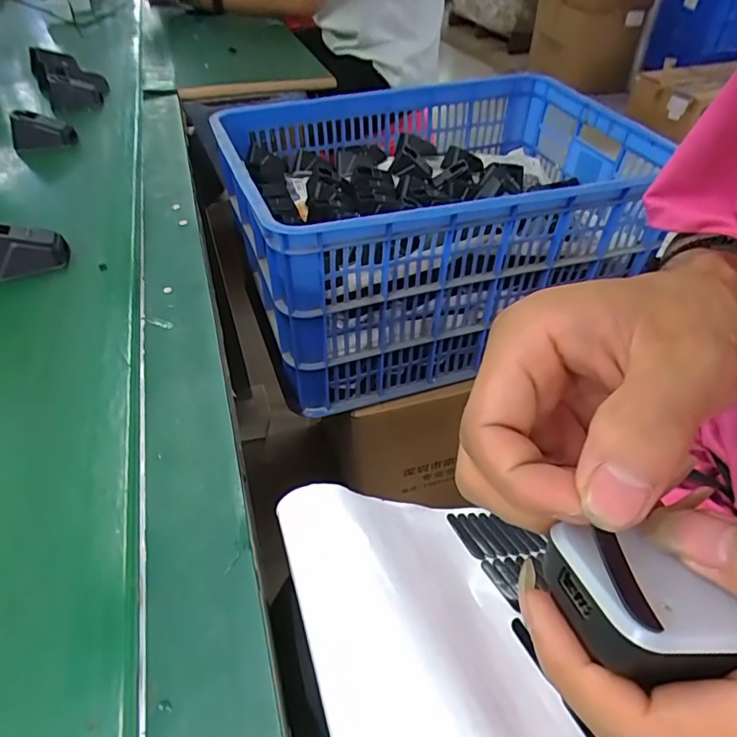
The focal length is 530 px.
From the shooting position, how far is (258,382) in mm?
1263

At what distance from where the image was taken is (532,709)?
24.0 centimetres

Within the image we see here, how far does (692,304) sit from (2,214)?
81.9cm

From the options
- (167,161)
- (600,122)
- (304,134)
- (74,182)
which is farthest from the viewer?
(304,134)

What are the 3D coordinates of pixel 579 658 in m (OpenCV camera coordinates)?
(0.055, 0.076, 0.138)

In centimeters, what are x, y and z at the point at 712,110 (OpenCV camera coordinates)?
(19.4, -14.6, 29.8)

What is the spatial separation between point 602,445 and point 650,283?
6.5cm

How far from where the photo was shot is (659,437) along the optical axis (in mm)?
138

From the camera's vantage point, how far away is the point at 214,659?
0.227 m

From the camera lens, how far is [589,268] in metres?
0.750

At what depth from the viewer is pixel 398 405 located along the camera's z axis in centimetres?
77.6

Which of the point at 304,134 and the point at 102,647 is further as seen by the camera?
the point at 304,134

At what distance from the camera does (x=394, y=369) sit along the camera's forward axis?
2.496ft

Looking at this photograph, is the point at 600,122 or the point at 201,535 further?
the point at 600,122

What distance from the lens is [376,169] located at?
0.834m

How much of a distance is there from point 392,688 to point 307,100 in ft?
2.795

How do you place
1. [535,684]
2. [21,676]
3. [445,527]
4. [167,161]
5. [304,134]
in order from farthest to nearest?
[304,134] → [167,161] → [445,527] → [535,684] → [21,676]

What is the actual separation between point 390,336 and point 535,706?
515mm

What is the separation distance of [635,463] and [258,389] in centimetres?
117.9

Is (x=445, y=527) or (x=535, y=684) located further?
(x=445, y=527)

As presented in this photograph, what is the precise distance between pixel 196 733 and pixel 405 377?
1.962 ft

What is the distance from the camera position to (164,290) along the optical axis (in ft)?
1.388

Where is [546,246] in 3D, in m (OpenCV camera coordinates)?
(0.234, -0.161, 0.696)
